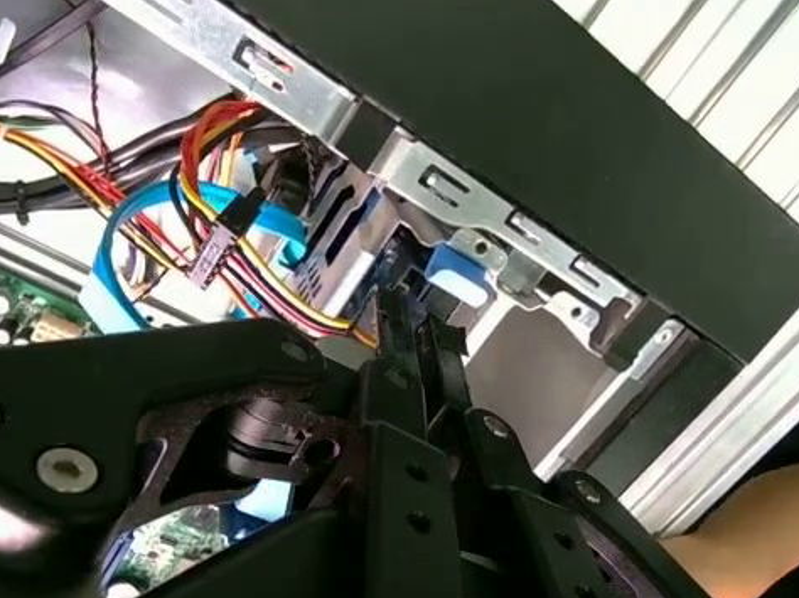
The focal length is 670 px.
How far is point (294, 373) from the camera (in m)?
0.107
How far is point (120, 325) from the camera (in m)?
0.133
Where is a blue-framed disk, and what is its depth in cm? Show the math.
Position in the image: (459, 263)
Edge pixels: (428, 258), (491, 294)
Apparent span = sqrt((491 - 428)^2 + (294 - 258)^2) = 73 px
True span ≈ 1.9 cm
Distance = focal length * true span / apparent span = 670 * 1.9 / 73 = 17.4 cm
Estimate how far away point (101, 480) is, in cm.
7.0
